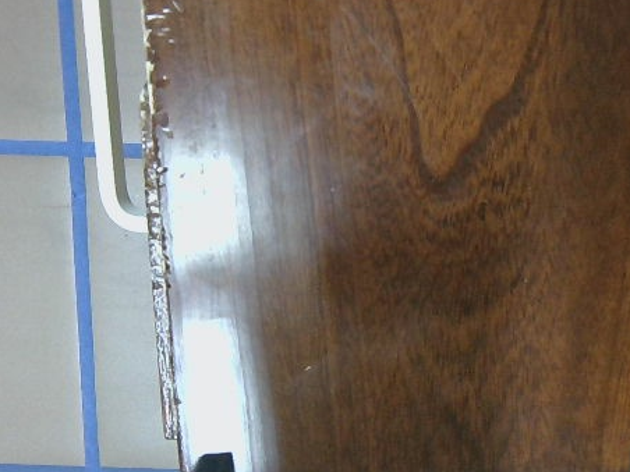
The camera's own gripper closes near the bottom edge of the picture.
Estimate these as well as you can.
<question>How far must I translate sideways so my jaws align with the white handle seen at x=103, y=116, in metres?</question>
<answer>left 0.131 metres</answer>
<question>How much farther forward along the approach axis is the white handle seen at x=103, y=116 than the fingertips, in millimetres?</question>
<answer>127 millimetres</answer>
